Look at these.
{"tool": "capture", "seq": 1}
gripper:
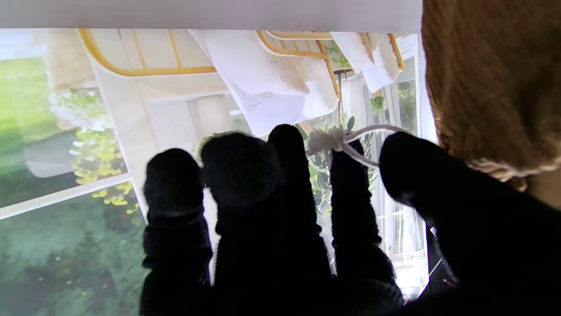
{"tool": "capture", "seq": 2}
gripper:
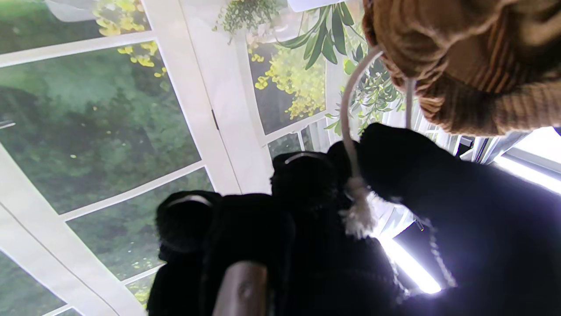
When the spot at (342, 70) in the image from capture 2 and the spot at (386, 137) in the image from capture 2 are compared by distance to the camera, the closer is the spot at (386, 137) in the image from capture 2.
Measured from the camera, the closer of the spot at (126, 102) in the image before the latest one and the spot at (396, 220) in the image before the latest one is the spot at (126, 102) in the image before the latest one.
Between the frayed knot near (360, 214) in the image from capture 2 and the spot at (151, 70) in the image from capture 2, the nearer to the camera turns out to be the frayed knot near (360, 214) in the image from capture 2.
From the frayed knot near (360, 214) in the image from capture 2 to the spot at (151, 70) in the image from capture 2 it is 0.361 metres.
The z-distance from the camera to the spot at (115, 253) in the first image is 0.347 metres.
